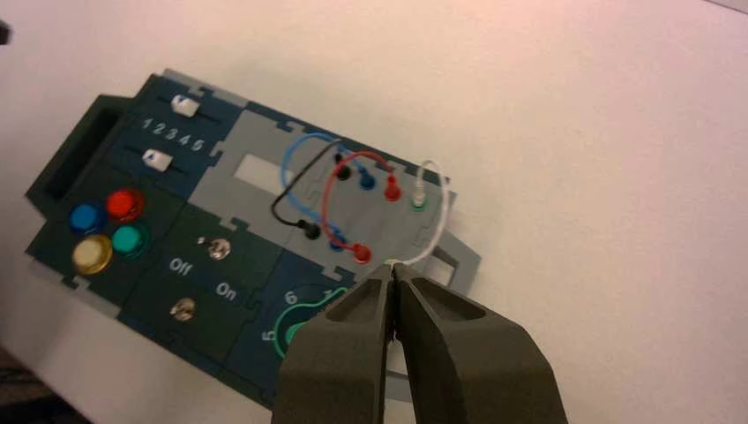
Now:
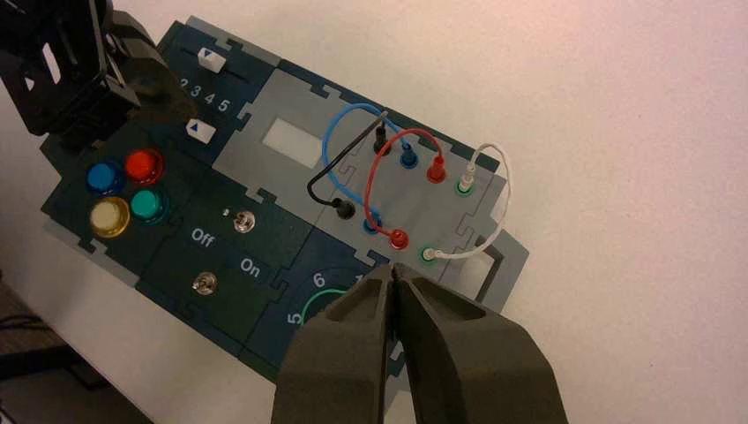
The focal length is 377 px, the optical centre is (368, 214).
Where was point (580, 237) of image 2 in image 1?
[535, 243]
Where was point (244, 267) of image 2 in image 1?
[220, 291]
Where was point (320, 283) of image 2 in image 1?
[292, 301]
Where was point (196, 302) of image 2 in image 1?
[175, 328]
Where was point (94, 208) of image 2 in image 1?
[77, 247]
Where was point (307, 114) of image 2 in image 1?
[274, 148]
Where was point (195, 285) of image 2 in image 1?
[173, 311]
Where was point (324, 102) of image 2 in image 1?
[287, 136]
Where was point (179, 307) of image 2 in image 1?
[159, 334]
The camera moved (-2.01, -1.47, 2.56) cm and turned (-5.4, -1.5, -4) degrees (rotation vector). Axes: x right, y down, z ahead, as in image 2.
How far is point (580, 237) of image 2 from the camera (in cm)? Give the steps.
In image 1: (535, 243)
Lens distortion: small
With the camera's turn undone = (535, 243) rotated by (5.4, 1.5, 4) degrees = (545, 220)
Disparity in x = 545 − 580 = -35 px
Pixels from centre = 545 − 368 = 177 px
Depth = (focal length × move right − pixels from centre × move ahead) / disparity = (377 × (-2.01) − 177 × 2.56) / (-35) = (-757.77 − 453.12) / (-35) = -1210.89 / (-35) = 34.6 cm
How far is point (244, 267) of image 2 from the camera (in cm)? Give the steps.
In image 1: (220, 291)
Lens distortion: small
With the camera's turn undone = (220, 291) rotated by (5.4, 1.5, 4) degrees = (229, 244)
Disparity in y = 244 − 267 = -23 px
Pixels from centre = 244 − 214 = 30 px
Depth = (focal length × move down − pixels from centre × move ahead) / disparity = (377 × (-1.47) − 30 × 2.56) / (-23) = (-554.19 − 76.8) / (-23) = -630.99 / (-23) = 27.4 cm
